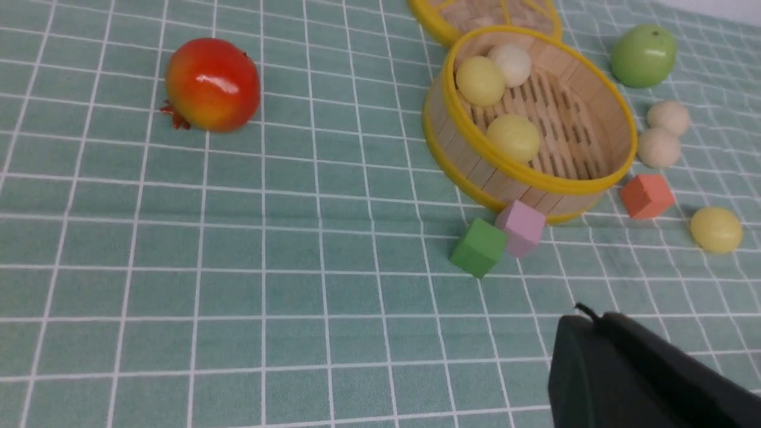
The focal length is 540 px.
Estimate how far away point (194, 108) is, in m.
0.439
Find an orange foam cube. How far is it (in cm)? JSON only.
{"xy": [645, 195], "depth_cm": 56.8}
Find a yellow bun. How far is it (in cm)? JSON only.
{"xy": [479, 79], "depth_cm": 54.8}
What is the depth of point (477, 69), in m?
0.549
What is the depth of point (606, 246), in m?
0.555
